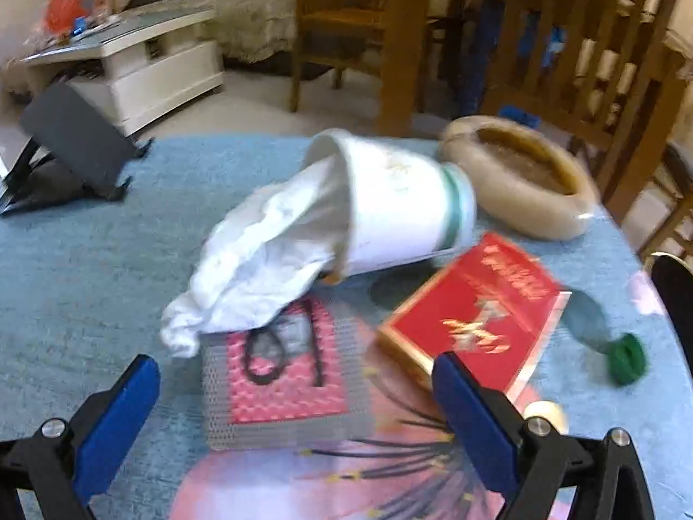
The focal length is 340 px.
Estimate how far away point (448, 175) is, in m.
0.143
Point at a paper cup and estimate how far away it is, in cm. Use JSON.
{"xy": [410, 205], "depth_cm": 12.9}
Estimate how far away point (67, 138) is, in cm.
17.7
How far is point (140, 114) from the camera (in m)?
1.171
